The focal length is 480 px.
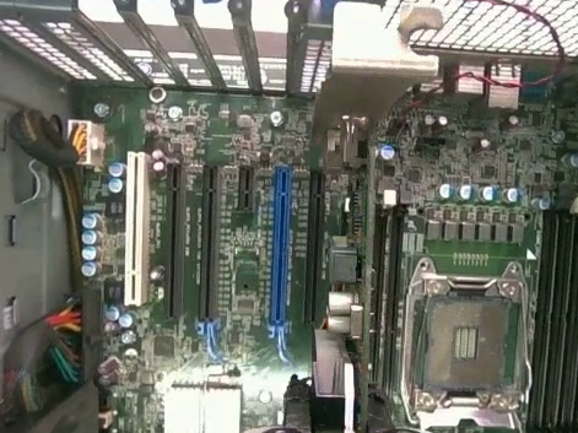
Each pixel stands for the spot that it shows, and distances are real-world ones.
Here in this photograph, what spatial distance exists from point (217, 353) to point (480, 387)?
162 mm

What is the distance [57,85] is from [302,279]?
17.0 centimetres

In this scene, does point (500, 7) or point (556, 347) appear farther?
point (556, 347)

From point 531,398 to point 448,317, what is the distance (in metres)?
0.074

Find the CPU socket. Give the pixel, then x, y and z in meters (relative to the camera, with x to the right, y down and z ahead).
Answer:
(464, 342), at (0.108, 0.078, 0.287)

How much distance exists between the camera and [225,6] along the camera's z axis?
0.585 feet

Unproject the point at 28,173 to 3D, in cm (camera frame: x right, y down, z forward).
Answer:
(-12.7, -2.1, 24.2)

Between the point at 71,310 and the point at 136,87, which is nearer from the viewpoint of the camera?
the point at 71,310

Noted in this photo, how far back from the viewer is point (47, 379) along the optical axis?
0.787 feet

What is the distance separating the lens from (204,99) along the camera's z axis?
0.943ft

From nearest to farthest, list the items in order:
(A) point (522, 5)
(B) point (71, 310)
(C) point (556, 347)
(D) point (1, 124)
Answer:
(A) point (522, 5) → (D) point (1, 124) → (B) point (71, 310) → (C) point (556, 347)

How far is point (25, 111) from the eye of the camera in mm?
226

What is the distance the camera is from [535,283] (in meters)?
0.289

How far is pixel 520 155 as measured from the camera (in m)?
0.288

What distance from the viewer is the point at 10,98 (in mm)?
225

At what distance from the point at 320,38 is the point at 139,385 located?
0.219m

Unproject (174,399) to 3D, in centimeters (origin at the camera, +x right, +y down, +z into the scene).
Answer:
(-6.7, 10.8, 28.1)

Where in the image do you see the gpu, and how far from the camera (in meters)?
(334, 383), 0.131 meters

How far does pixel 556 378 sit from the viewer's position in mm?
286

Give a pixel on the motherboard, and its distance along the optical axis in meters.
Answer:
(238, 282), 0.285 meters
